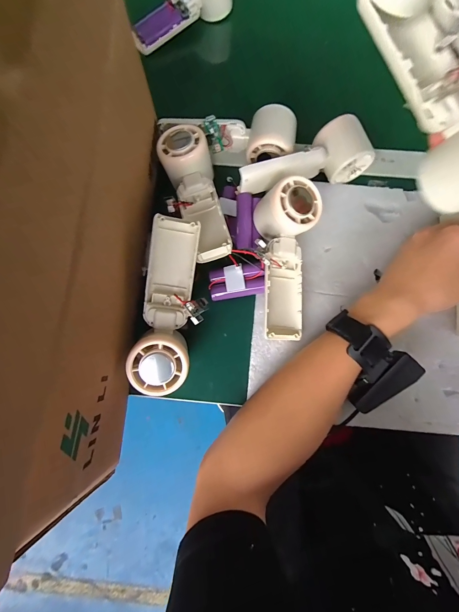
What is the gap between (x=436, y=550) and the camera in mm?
226

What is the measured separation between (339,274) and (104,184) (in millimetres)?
280

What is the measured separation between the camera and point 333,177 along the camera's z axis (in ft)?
1.086

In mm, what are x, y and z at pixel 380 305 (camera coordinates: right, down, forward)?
(136, 0, 248)

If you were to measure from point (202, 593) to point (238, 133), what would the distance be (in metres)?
0.423

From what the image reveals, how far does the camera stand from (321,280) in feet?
1.039

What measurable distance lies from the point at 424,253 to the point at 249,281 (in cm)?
16.8

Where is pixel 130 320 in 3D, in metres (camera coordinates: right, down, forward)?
(-0.101, 0.015, 0.280)

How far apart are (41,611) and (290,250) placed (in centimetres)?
132.8

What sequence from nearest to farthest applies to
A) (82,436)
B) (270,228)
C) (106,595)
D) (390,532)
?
(82,436) → (270,228) → (390,532) → (106,595)

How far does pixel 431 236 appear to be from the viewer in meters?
0.261

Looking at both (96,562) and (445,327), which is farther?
(96,562)

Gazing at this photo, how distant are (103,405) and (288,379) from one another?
159 mm

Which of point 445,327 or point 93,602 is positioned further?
point 93,602

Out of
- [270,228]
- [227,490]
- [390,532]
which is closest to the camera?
[227,490]

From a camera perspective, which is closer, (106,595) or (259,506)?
(259,506)

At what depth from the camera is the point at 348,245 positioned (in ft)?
1.073

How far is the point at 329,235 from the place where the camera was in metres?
0.331

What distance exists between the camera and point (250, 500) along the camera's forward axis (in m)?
0.220

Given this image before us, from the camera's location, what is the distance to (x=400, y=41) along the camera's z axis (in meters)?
0.195

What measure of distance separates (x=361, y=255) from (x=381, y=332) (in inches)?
4.60

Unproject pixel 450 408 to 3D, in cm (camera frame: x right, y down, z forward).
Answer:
(22.8, 10.5, 28.4)

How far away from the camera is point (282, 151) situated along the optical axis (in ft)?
1.042
